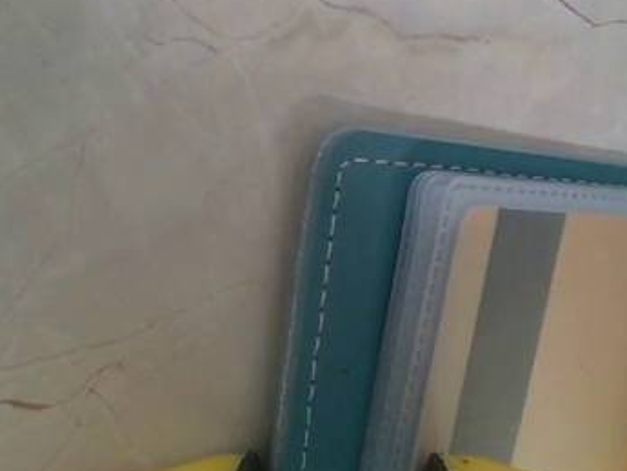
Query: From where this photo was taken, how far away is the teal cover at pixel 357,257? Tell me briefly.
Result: Estimated at 85 millimeters.
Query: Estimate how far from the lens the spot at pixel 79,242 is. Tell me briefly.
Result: Around 76 millimeters.
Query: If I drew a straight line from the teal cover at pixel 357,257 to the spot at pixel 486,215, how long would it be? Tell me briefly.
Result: It comes to 17 millimeters.
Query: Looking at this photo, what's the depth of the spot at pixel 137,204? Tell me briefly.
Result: Roughly 78 millimeters from the viewpoint.
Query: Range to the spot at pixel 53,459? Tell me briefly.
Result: It's about 81 millimeters away.
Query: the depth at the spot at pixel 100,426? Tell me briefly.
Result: Approximately 83 millimeters.
